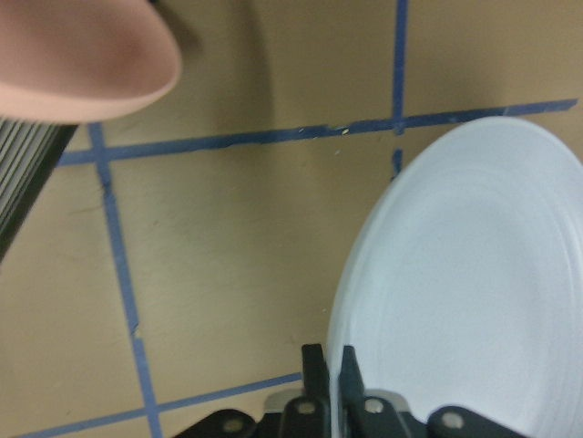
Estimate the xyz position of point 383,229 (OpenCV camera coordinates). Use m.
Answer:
(0.037, 0.005, 0.175)

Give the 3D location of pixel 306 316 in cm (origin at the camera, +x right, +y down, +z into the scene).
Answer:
(1.0, 9.1, 39.1)

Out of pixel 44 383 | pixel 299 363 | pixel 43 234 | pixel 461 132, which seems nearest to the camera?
pixel 461 132

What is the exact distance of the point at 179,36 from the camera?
296 mm

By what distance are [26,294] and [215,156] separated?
0.18 meters

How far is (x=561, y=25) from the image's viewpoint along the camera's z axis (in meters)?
0.36

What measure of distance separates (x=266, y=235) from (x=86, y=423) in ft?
0.76

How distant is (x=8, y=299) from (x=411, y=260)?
30.4 cm

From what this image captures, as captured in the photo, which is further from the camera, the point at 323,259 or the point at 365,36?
the point at 323,259

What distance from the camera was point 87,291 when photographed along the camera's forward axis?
33.4 cm

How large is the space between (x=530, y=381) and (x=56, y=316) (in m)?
0.34

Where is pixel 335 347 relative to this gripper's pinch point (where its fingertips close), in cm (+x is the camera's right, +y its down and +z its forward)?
(0.2, -1.4, -1.4)

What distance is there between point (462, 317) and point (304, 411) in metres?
0.13

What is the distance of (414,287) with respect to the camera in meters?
0.20

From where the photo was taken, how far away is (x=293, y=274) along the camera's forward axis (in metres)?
0.38

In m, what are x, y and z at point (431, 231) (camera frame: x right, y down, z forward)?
(0.062, 0.006, 0.194)

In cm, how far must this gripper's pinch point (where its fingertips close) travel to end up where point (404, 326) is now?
5.2

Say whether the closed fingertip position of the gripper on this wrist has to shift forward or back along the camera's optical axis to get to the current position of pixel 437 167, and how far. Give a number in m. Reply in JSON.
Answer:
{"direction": "forward", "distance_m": 0.020}

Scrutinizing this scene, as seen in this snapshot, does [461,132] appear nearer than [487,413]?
Yes

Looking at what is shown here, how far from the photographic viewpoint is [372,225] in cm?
17.1

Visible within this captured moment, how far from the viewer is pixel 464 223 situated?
201 mm

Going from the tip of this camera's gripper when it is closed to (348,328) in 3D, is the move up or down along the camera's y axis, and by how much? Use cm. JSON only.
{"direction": "up", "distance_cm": 2.2}

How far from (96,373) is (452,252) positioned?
1.021ft

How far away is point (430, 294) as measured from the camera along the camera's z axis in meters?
0.20

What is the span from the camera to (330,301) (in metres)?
0.39

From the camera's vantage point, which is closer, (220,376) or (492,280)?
(492,280)

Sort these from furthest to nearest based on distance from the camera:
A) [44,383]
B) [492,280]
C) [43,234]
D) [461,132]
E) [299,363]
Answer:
[299,363] → [44,383] → [43,234] → [492,280] → [461,132]
